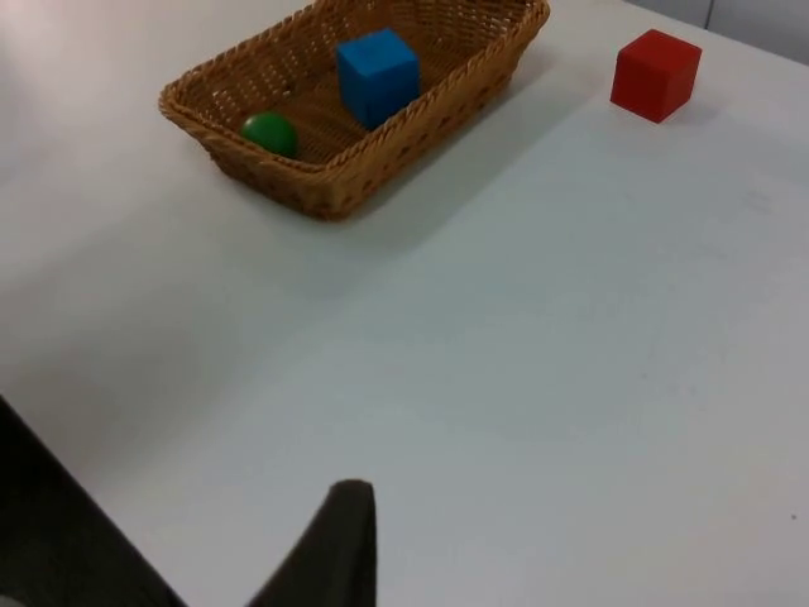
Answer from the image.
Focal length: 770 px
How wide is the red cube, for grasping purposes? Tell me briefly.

Width-wise, the red cube comes in at 7.1 centimetres.

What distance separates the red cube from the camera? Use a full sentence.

The red cube lies at roughly 62.4 centimetres from the camera.

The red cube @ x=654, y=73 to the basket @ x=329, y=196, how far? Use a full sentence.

Measured in 3D, the distance from the red cube to the basket is 28.6 centimetres.

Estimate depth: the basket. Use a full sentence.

From where the picture was taken, the basket is about 55.4 centimetres away.

